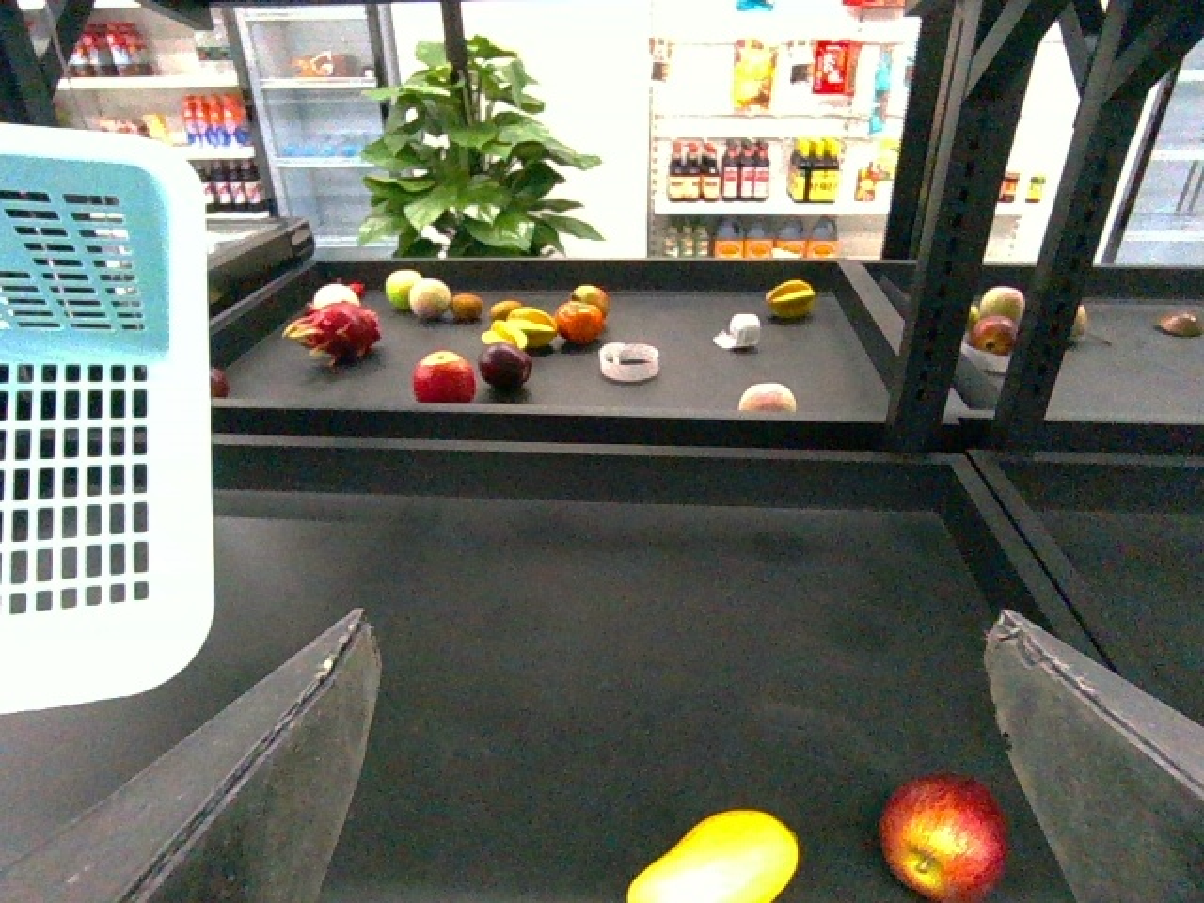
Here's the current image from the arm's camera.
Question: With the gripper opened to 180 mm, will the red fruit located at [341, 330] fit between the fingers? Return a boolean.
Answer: True

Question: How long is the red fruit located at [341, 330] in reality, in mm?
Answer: 135 mm.

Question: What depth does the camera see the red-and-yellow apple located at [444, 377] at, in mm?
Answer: 1102 mm.

